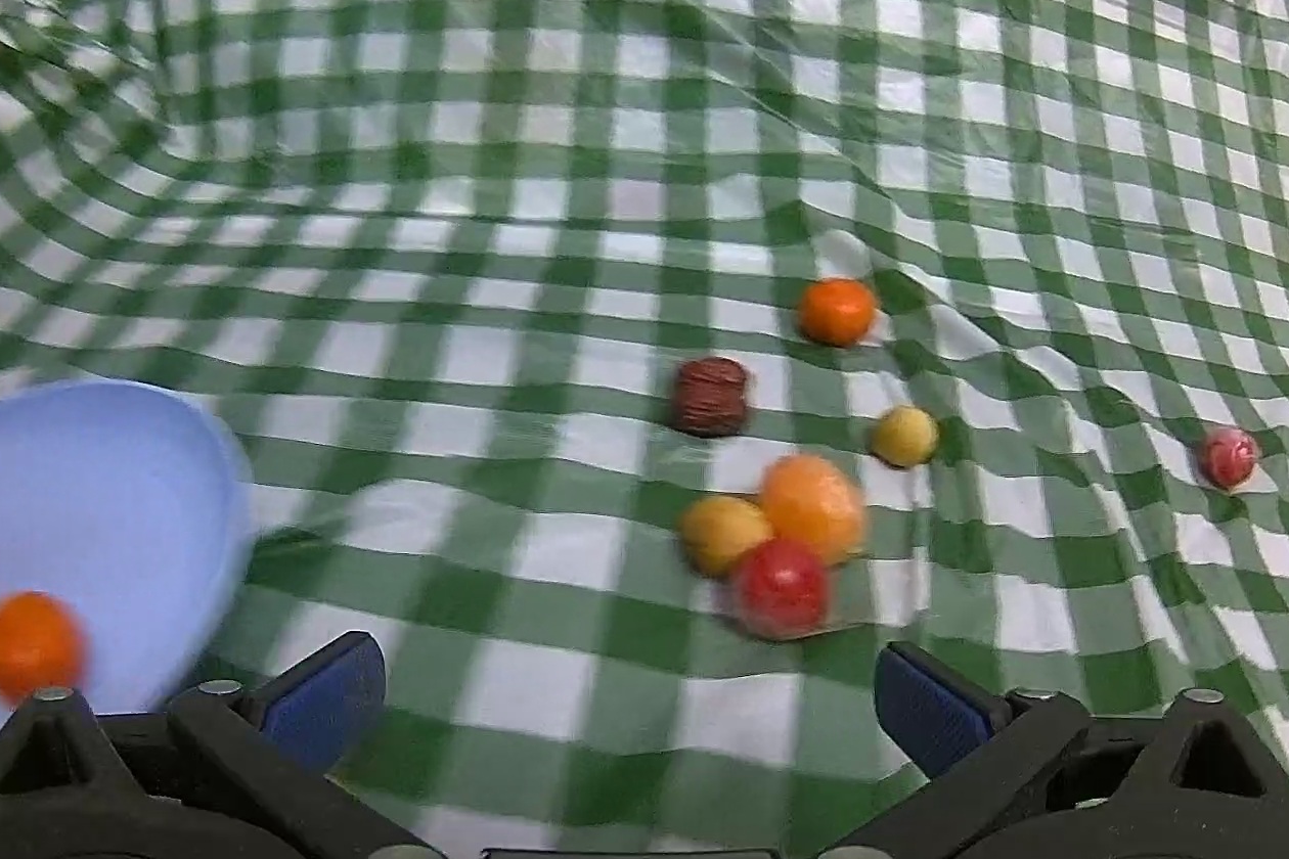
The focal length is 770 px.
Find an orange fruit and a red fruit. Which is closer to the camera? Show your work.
Orange fruit: pixel (811, 505), depth ≈ 24.2 cm
Red fruit: pixel (783, 589), depth ≈ 22.0 cm
Depths: 22.0 < 24.2
Answer: red fruit
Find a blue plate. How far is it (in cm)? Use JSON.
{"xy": [101, 496], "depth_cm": 23.7}
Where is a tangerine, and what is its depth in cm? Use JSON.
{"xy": [27, 639], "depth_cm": 16.2}
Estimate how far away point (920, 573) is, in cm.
24.8
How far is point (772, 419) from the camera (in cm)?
31.3
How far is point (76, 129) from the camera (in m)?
0.395
